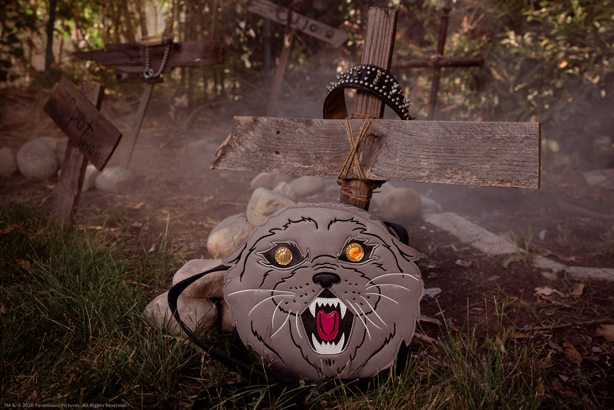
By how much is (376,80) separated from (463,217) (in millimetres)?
2630

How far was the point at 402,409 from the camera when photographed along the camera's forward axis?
1.19 meters

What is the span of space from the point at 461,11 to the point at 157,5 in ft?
18.1

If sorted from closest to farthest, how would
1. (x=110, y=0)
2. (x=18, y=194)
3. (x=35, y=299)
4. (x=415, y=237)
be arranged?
(x=35, y=299) → (x=415, y=237) → (x=18, y=194) → (x=110, y=0)

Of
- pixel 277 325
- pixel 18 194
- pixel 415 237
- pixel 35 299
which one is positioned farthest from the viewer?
pixel 18 194

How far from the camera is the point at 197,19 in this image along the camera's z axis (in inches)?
252

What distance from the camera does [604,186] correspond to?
13.3 ft

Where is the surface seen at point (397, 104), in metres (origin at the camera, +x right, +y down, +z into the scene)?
(0.36, -0.40, 1.45)

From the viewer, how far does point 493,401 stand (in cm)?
117

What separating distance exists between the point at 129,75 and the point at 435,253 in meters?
3.19

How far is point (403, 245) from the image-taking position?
127 centimetres

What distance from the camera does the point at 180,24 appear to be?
6.34m

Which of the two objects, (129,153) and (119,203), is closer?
(119,203)

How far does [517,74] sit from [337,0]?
3.12 m

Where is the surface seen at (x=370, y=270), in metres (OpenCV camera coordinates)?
(0.22, 0.23, 1.26)

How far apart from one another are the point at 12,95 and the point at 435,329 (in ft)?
22.1

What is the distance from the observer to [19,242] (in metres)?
2.15

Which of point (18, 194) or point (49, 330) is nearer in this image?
point (49, 330)

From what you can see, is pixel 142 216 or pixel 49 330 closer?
pixel 49 330

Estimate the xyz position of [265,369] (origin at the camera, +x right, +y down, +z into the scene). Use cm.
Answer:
(-14, 57, 125)

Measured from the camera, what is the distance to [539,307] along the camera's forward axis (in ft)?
5.95

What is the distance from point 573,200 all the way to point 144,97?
4.71 meters

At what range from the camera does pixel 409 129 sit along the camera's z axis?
1336mm
